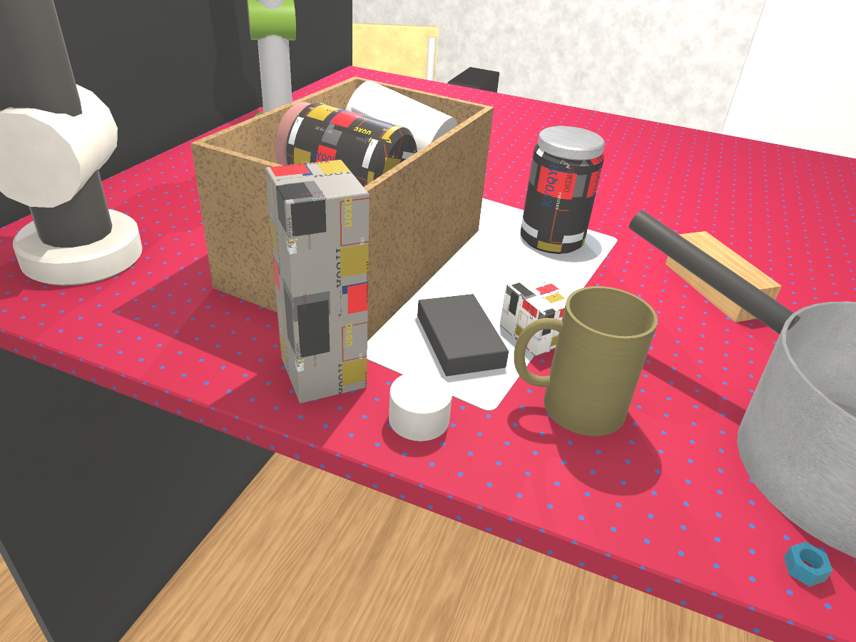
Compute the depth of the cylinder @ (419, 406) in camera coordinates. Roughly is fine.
approximately 55 centimeters
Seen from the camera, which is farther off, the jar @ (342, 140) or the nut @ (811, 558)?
the jar
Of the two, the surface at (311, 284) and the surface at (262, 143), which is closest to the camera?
the surface at (311, 284)
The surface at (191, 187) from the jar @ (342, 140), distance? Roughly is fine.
approximately 38 centimeters
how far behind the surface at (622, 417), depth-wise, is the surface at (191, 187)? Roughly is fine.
approximately 36 centimeters
